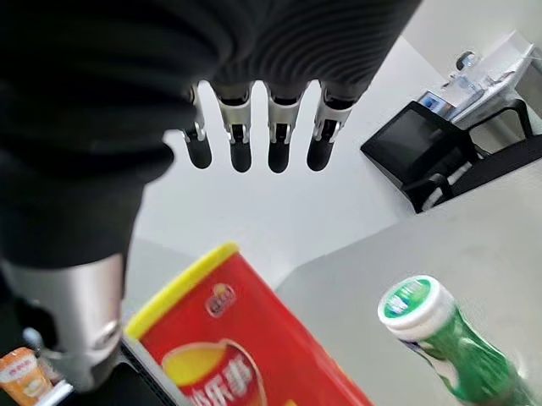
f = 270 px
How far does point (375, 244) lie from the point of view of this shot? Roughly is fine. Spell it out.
twenty-two inches
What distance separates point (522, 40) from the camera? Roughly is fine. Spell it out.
fifty-one inches
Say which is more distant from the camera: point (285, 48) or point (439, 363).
point (439, 363)
